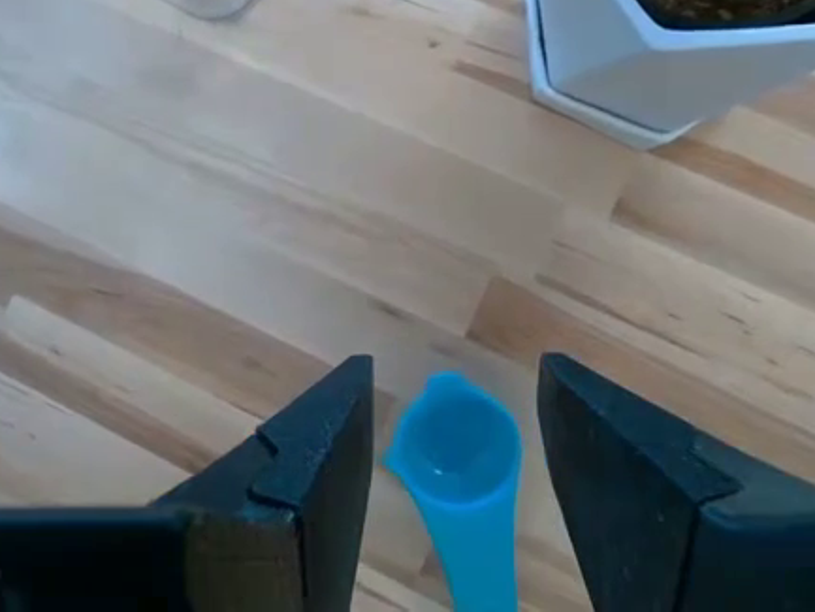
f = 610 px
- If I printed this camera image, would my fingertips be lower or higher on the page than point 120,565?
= higher
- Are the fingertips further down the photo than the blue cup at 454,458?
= no
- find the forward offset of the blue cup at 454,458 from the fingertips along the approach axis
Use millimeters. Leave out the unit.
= 166
